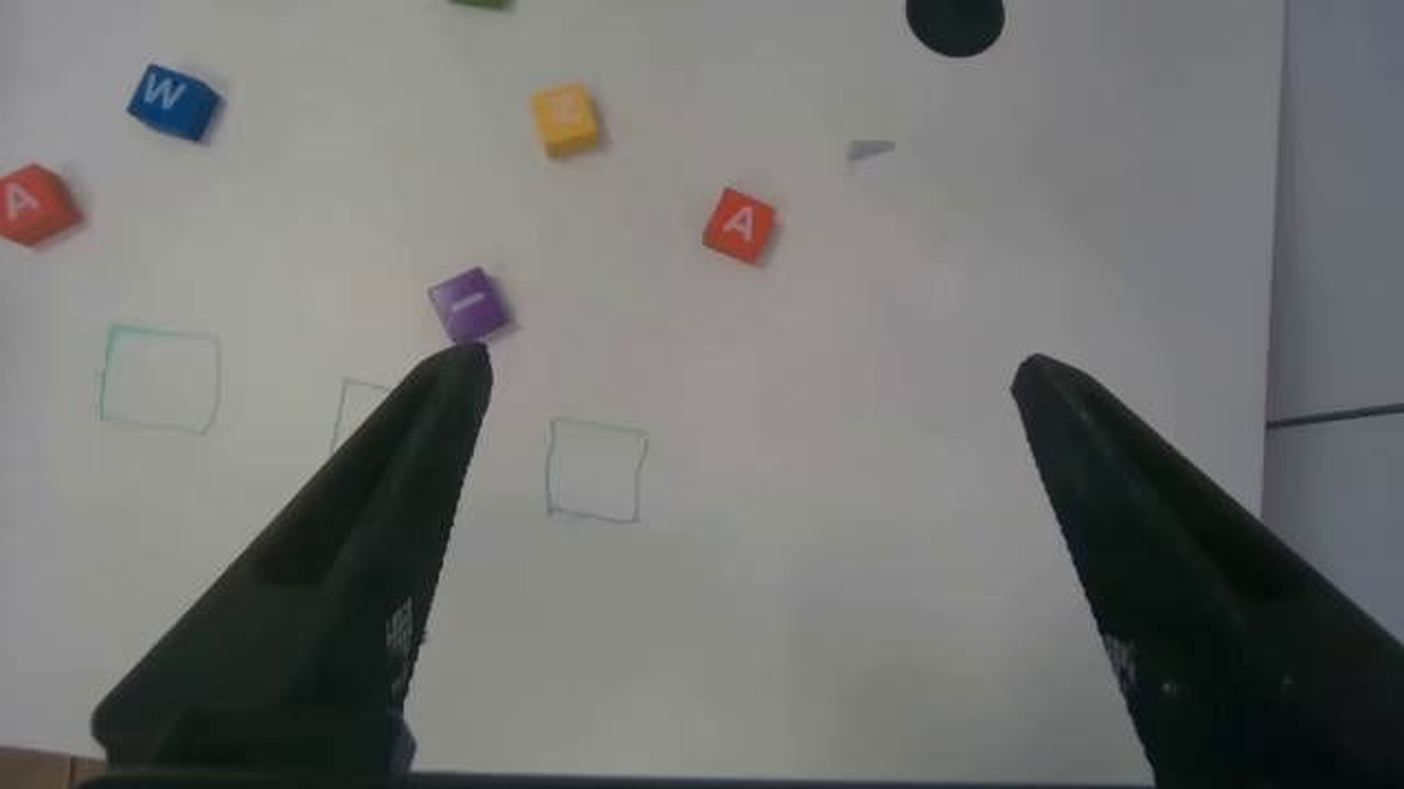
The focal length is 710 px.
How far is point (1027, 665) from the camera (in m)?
0.37
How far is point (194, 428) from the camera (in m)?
0.36
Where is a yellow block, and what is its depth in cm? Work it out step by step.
Position in the image: (562, 108)
Endpoints: (557, 89), (575, 150)
Size in pixels = √((575 − 557)² + (150 − 89)²) = 64 px
Actual size ≈ 3.3 cm
Distance from the camera = focal length × actual size ÷ size in pixels = 710 × 3.3 ÷ 64 = 36.6 cm
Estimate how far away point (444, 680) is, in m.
0.35
